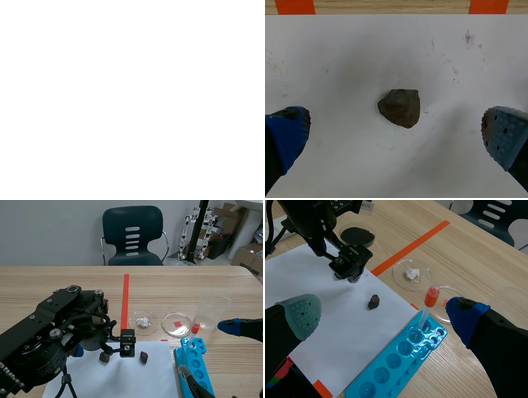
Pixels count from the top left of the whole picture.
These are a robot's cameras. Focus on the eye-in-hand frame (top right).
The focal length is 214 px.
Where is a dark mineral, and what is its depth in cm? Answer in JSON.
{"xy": [401, 107], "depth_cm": 11.8}
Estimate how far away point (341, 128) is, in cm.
14.7
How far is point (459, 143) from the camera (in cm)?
15.3
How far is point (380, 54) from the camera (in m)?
0.124
